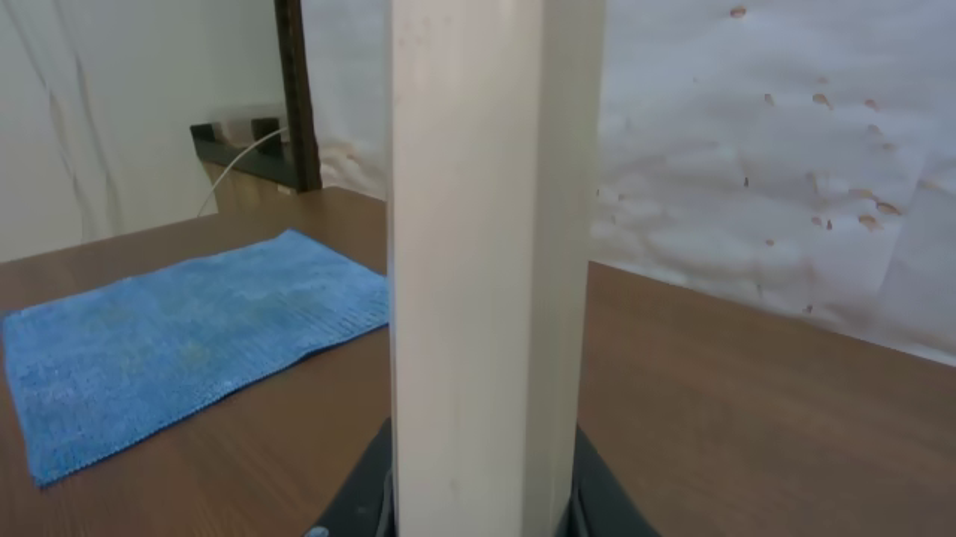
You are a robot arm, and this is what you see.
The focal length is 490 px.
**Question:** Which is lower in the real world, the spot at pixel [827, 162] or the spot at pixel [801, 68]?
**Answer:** spot at pixel [827, 162]

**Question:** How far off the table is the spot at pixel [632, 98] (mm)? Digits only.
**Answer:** 173

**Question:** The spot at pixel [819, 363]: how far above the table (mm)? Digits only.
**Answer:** 0

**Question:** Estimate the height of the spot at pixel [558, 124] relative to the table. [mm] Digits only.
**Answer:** 217

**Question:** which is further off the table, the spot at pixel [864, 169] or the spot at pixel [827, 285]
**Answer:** spot at pixel [864, 169]

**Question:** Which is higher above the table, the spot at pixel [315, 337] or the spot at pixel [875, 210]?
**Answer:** spot at pixel [875, 210]

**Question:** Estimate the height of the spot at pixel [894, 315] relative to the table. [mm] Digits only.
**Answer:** 26

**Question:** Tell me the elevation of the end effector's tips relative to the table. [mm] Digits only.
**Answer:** 154

